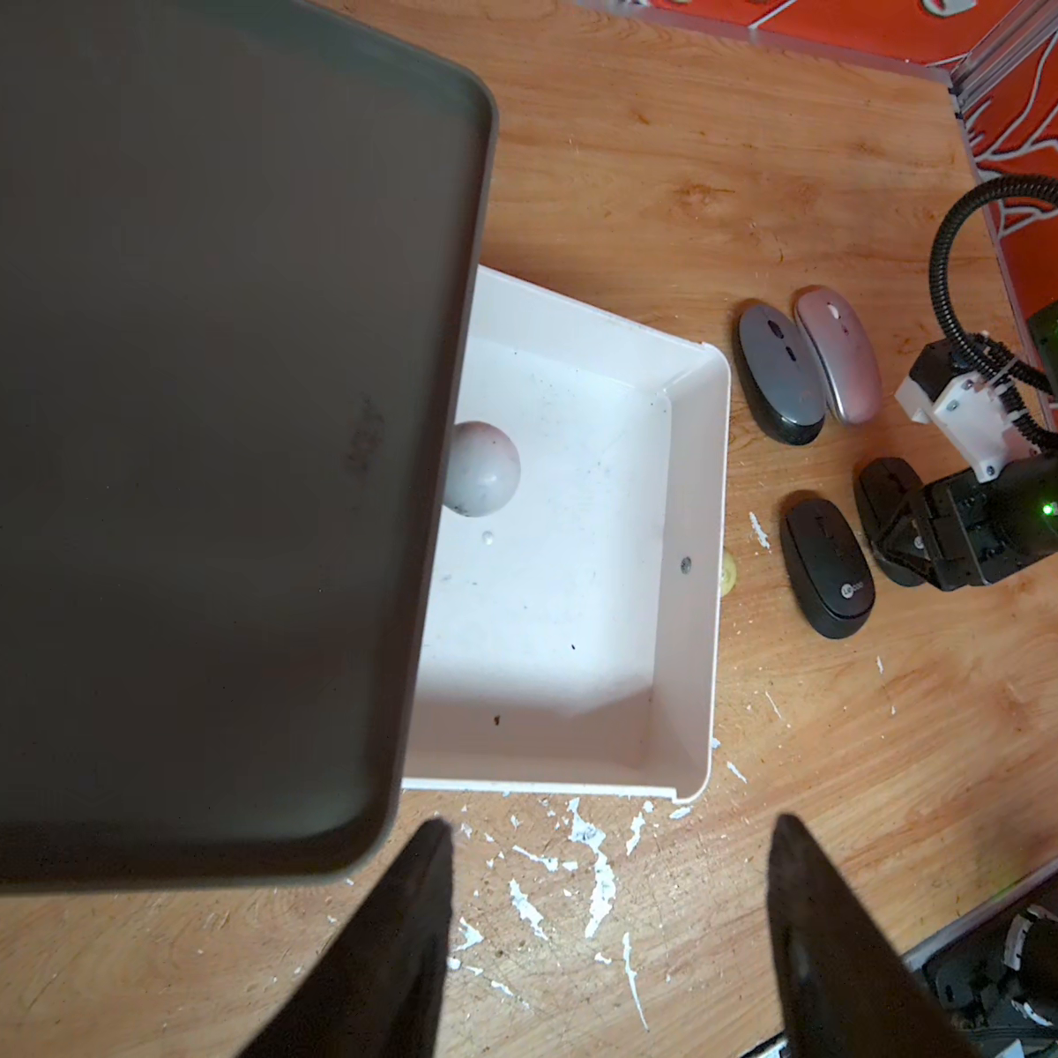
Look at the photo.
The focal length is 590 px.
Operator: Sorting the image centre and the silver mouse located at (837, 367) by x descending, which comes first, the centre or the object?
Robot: The object.
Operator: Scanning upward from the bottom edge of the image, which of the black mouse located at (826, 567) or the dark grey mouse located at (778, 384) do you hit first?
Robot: The black mouse.
